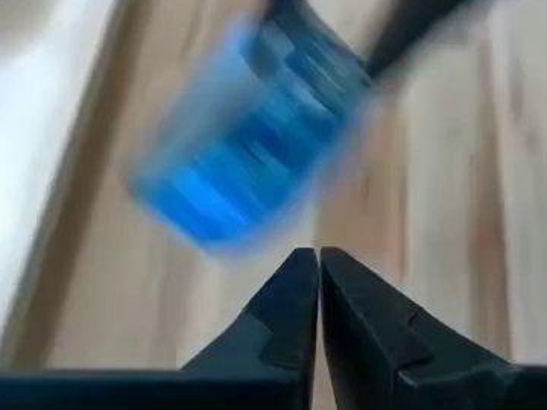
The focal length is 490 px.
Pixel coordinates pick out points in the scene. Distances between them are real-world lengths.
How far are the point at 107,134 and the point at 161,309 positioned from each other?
11.4 centimetres

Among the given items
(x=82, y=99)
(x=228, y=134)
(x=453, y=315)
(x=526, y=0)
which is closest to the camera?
(x=228, y=134)

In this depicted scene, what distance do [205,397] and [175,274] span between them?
0.218m

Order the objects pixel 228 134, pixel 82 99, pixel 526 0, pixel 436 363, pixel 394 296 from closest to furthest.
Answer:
pixel 436 363
pixel 394 296
pixel 228 134
pixel 82 99
pixel 526 0

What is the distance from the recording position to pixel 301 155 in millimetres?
136

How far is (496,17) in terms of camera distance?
0.272 metres

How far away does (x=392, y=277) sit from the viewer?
0.226m

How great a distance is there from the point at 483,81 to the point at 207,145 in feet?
0.610

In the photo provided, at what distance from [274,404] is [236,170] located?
0.340 ft

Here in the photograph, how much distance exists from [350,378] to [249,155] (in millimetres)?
71

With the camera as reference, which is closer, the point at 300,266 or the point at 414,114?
the point at 300,266

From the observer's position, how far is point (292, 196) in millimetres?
141

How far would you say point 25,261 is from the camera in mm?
215

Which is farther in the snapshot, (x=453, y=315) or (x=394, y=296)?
(x=453, y=315)

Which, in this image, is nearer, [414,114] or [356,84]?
[356,84]

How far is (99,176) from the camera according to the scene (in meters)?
0.279

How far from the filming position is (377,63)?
15.2 centimetres

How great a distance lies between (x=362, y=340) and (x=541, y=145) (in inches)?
8.20

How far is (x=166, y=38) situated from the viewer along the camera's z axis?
0.313 meters

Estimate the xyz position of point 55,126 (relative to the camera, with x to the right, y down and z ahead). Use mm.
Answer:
(-108, -39, 243)

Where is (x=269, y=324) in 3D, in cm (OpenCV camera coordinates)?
(-0.1, 1.7, 7.0)

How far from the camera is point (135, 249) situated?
25.7 centimetres

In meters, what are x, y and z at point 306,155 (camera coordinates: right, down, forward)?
(0.009, -0.014, 0.137)
